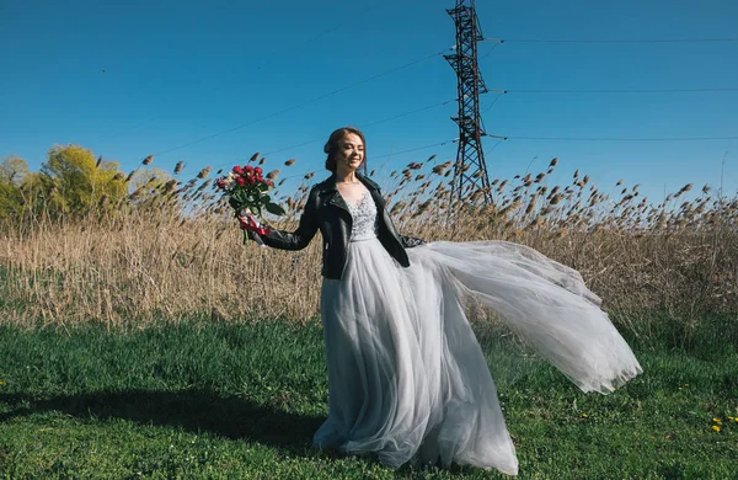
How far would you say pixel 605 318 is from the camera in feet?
12.9

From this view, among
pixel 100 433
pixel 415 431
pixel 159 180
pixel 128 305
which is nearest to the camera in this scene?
pixel 415 431

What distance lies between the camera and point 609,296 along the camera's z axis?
8023 millimetres

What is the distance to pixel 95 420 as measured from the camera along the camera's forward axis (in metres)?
4.62

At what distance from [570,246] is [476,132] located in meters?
15.8

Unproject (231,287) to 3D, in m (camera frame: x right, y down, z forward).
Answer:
(-1.71, 0.59, 7.64)

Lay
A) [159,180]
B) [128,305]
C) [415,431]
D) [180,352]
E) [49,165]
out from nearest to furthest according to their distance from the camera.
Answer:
[415,431], [180,352], [128,305], [159,180], [49,165]

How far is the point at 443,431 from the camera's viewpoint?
12.1 ft

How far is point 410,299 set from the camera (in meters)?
3.83

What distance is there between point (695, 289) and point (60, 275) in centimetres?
834

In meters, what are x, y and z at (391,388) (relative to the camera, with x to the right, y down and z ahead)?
(0.14, 0.89, 3.66)

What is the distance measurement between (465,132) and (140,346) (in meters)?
19.8

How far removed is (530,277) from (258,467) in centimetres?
211

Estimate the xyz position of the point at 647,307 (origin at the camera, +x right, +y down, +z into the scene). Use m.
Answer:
(3.51, 0.85, 7.73)

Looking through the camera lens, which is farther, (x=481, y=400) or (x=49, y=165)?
(x=49, y=165)

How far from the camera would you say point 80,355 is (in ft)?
19.1

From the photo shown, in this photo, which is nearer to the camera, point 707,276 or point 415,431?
point 415,431

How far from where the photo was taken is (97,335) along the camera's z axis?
6.59 m

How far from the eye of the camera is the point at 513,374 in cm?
427

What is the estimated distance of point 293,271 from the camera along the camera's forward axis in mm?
7973

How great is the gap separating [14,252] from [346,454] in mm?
7785

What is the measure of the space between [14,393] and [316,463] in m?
3.17
